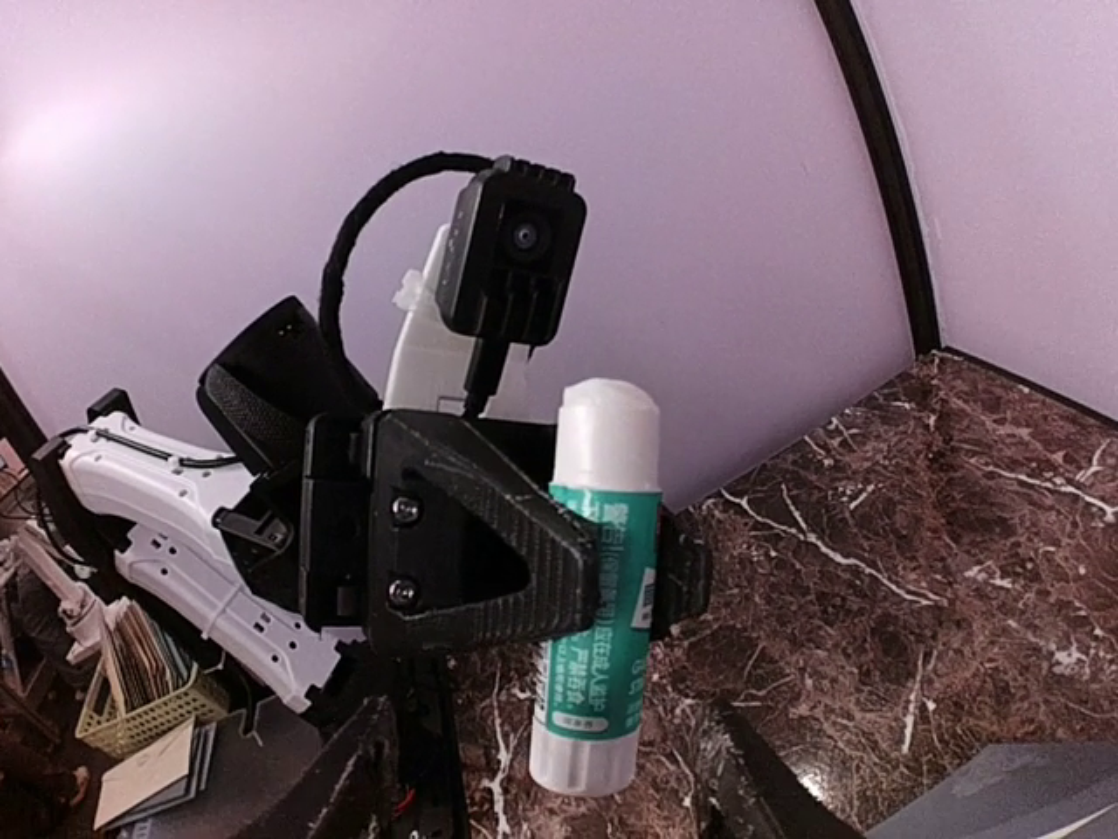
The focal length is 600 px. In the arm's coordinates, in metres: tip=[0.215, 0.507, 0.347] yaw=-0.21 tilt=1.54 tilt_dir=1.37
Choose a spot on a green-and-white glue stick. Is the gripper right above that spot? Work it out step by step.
Green-and-white glue stick: pixel (607, 446)
Where the gripper would land: (604, 793)
Gap right in the picture ≈ 0.024 m
Gap up in the picture ≈ 0.040 m
Picture right, in the arm's axes = (cos(yaw), sin(yaw)) = (cos(-0.21), sin(-0.21)) = (0.978, -0.208)
Picture up, in the arm's axes = (-sin(yaw), cos(yaw)) = (0.208, 0.978)
Move = gap right × picture right + gap up × picture up = 0.024 × (0.978, -0.208) + 0.040 × (0.208, 0.978) = (0.032, 0.034) m
Goal = tip + move = (0.215, 0.507) + (0.032, 0.034) = (0.247, 0.541) m
Length of the move = √(0.032² + 0.034²) = 0.047 m
Lined up (within 0.02 m)? 0.047 ≥ 0.02, so no
